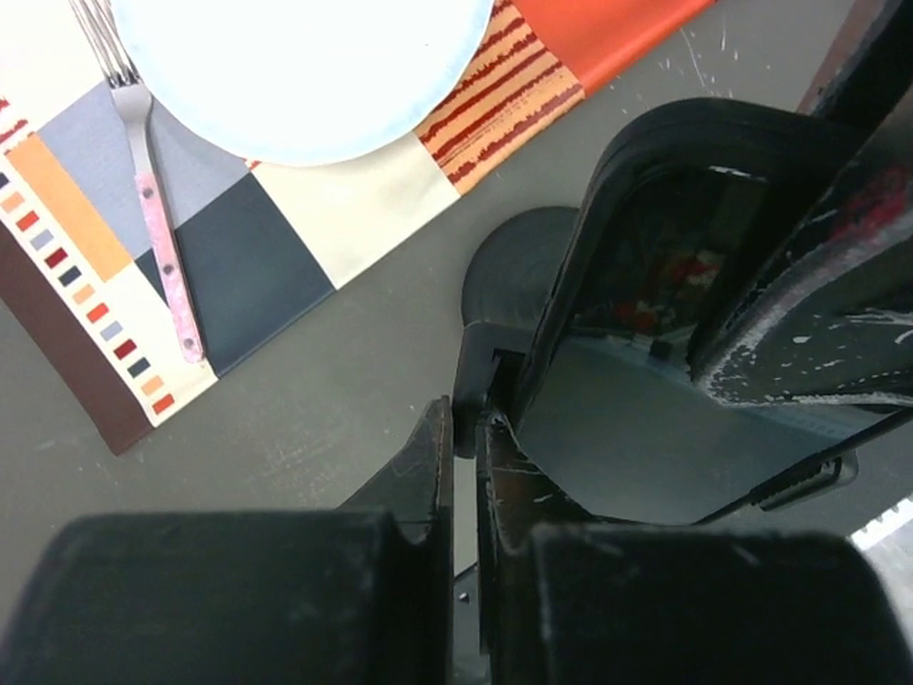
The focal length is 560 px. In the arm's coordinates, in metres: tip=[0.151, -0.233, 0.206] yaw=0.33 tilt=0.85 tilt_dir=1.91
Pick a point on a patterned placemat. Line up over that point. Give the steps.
Patterned placemat: pixel (274, 236)
Where the gripper would land: (472, 369)
Error right in the picture ≈ -0.120 m
Error up in the picture ≈ 0.080 m
Picture right, in the arm's axes = (cos(yaw), sin(yaw)) = (cos(0.33), sin(0.33)) = (0.946, 0.324)
Picture up, in the arm's axes = (-sin(yaw), cos(yaw)) = (-0.324, 0.946)
Move = error right · picture right + error up · picture up = -0.120 · (0.946, 0.324) + 0.080 · (-0.324, 0.946) = (-0.139, 0.037) m
Target = tip + move = (0.151, -0.233) + (-0.139, 0.037) = (0.012, -0.196) m
Length of the move = √((-0.139)² + 0.037²) = 0.144 m
Lined up before the move (within 0.02 m)? 0.144 ≥ 0.02, so no
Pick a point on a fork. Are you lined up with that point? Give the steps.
Fork: pixel (131, 96)
Where the gripper would land: (472, 369)
Error right in the picture ≈ -0.205 m
Error up in the picture ≈ 0.164 m
Picture right, in the arm's axes = (cos(yaw), sin(yaw)) = (cos(0.33), sin(0.33)) = (0.946, 0.324)
Picture up, in the arm's axes = (-sin(yaw), cos(yaw)) = (-0.324, 0.946)
Move = error right · picture right + error up · picture up = -0.205 · (0.946, 0.324) + 0.164 · (-0.324, 0.946) = (-0.247, 0.089) m
Target = tip + move = (0.151, -0.233) + (-0.247, 0.089) = (-0.096, -0.144) m
Length of the move = √((-0.247)² + 0.089²) = 0.263 m
Lined up (within 0.02 m)? 0.263 ≥ 0.02, so no
